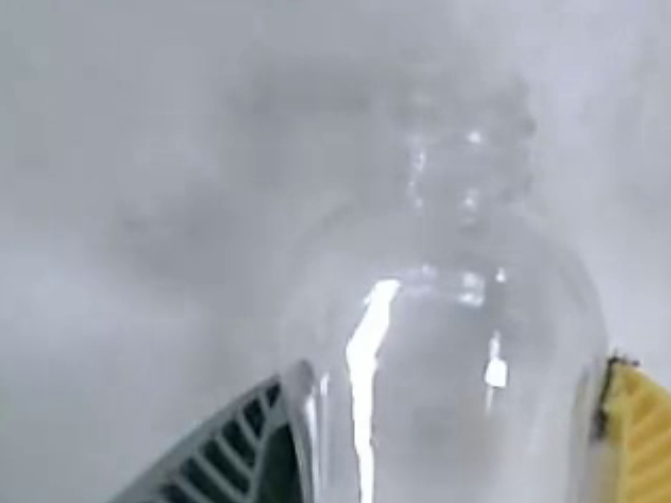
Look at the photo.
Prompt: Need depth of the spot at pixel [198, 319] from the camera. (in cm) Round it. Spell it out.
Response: Thirteen centimetres.

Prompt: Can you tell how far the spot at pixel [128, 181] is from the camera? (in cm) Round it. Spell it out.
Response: Twelve centimetres.

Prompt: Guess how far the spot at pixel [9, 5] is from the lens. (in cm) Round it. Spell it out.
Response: Eleven centimetres.

